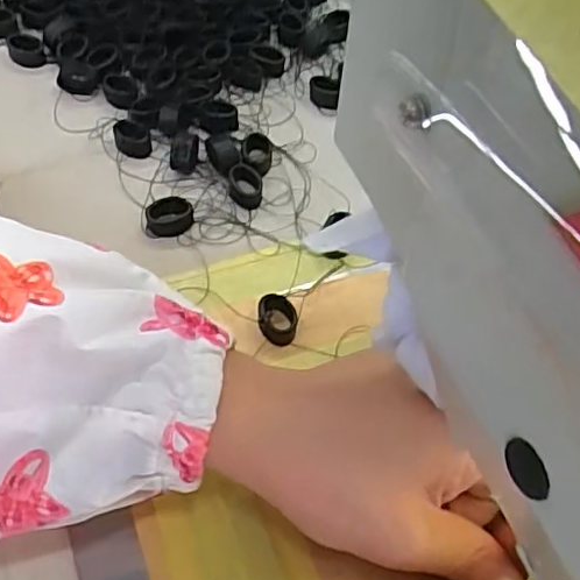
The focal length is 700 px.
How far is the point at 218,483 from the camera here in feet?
0.817

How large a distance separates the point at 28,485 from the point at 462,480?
131 mm

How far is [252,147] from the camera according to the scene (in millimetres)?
343

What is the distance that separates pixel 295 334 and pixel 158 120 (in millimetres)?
135

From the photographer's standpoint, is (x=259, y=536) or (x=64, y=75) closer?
(x=259, y=536)

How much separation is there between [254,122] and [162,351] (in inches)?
7.19

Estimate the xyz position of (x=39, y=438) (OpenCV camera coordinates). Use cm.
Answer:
(-7.6, 4.5, 21.0)

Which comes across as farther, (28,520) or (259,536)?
(259,536)

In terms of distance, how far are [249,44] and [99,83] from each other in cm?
8.7

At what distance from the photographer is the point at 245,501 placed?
248 millimetres

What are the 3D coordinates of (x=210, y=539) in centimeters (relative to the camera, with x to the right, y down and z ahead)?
(-2.8, 8.7, 24.1)

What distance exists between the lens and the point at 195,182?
13.02 inches

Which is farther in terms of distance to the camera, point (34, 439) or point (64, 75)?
point (64, 75)

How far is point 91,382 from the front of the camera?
0.208m

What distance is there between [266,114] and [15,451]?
0.218 metres

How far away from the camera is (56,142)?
34.8 cm

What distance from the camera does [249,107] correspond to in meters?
0.367

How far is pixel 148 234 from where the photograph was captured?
12.42 inches

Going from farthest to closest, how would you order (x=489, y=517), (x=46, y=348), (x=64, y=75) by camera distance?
(x=64, y=75)
(x=489, y=517)
(x=46, y=348)

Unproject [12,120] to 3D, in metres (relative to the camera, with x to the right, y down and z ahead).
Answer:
(-0.140, -0.085, 0.356)

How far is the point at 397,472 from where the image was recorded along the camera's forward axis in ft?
0.677

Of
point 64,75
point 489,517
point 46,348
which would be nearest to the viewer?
point 46,348
